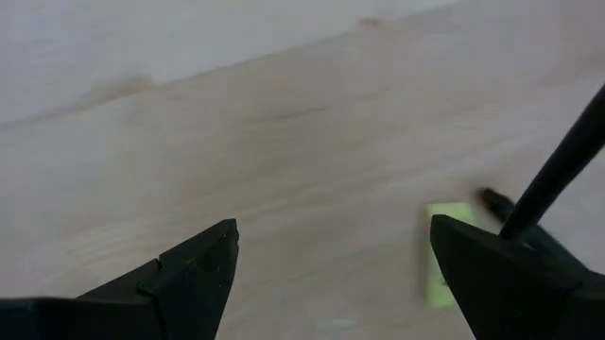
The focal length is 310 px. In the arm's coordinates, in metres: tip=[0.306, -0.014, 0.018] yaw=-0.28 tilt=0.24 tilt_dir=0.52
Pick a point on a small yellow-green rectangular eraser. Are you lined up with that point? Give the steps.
Small yellow-green rectangular eraser: at (440, 297)
Where the gripper would land: (317, 204)
Error right in the picture ≈ 0.063 m
Error up in the picture ≈ -0.053 m
Picture right, in the arm's axes = (cos(yaw), sin(yaw)) = (cos(-0.28), sin(-0.28)) = (0.961, -0.276)
Picture up, in the arm's axes = (-sin(yaw), cos(yaw)) = (0.276, 0.961)
Move = error right * picture right + error up * picture up = 0.063 * (0.961, -0.276) + (-0.053) * (0.276, 0.961) = (0.046, -0.068) m
Goal = tip + move = (0.306, -0.014) + (0.046, -0.068) = (0.352, -0.082) m
Distance to move = sqrt(0.046^2 + (-0.068)^2) = 0.082 m
Lined up (within 0.02 m)? 0.082 >= 0.02, so no
